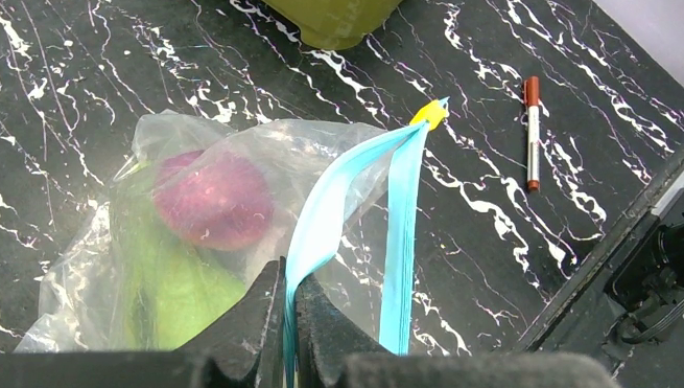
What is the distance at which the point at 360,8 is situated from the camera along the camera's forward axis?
409 mm

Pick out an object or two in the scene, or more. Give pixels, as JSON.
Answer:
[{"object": "purple onion", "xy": [213, 200]}, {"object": "green leaf", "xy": [175, 293]}]

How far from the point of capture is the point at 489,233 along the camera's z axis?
0.437 meters

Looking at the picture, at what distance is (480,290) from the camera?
0.409 meters

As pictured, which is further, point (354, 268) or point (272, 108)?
point (272, 108)

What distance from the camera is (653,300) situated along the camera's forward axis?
1.485 ft

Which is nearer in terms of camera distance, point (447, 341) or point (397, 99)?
point (447, 341)

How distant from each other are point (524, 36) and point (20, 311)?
588 mm

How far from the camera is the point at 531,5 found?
1.972ft

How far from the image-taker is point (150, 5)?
0.415 m

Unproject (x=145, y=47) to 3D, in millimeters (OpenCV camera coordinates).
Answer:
(-176, -132, 395)

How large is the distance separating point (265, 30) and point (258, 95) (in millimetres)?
78

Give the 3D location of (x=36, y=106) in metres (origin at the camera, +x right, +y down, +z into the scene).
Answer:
(-0.245, -0.071, 0.341)

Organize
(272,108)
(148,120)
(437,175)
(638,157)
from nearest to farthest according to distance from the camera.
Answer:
(148,120)
(272,108)
(437,175)
(638,157)

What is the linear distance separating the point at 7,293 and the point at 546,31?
0.627 metres

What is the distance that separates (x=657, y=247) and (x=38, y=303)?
55.7 centimetres

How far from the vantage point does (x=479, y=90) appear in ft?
1.672

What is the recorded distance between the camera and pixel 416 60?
497 millimetres
